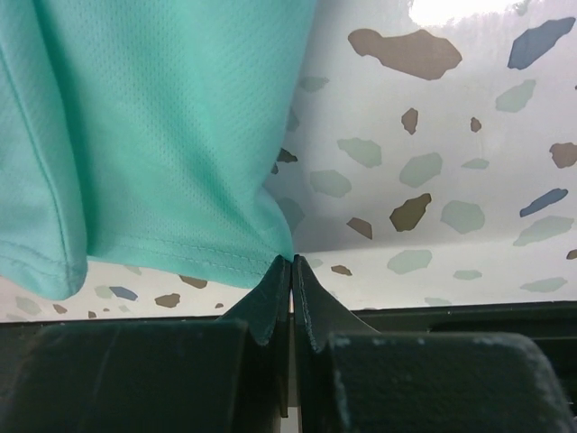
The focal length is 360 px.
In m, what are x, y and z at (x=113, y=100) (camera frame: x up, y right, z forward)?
(0.037, -0.056, 0.108)

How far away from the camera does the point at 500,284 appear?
0.518 ft

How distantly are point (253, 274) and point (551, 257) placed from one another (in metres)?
0.12

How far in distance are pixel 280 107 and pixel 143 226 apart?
0.263ft

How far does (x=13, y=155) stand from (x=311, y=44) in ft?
0.33

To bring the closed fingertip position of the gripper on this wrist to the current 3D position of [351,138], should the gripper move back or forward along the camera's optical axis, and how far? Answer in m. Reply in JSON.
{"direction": "back", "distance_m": 0.031}

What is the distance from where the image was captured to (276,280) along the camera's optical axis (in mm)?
112

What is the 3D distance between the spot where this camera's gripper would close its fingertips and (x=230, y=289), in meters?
0.05

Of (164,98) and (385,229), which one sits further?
(385,229)

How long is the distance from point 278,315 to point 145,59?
80 mm

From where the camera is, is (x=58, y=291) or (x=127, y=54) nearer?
(x=127, y=54)

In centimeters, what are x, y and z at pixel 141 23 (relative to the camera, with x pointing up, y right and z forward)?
(5.4, -4.2, 9.5)

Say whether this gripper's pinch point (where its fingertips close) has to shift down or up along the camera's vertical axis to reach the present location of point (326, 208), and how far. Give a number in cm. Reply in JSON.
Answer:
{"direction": "up", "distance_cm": 2.3}

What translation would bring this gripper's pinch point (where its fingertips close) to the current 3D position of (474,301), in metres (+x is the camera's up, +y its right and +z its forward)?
(-0.020, 0.087, 0.019)

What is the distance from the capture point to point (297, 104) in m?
0.11

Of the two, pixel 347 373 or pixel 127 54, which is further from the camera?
pixel 127 54

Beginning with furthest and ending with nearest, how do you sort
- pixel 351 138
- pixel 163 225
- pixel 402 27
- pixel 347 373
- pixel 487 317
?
1. pixel 487 317
2. pixel 163 225
3. pixel 351 138
4. pixel 402 27
5. pixel 347 373

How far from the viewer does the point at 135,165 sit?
0.12m

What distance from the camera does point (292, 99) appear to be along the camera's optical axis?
0.11 m

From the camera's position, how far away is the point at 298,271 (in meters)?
0.12

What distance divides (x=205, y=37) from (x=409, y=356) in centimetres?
8.9

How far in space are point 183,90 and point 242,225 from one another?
5.2 centimetres

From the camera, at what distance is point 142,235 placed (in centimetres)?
14.9

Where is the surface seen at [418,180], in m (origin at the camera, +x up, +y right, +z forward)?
(0.015, 0.044, 0.126)

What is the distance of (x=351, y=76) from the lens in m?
0.10

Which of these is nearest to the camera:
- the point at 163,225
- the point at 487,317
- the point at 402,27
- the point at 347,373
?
the point at 347,373

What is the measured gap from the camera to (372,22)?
9.4 centimetres
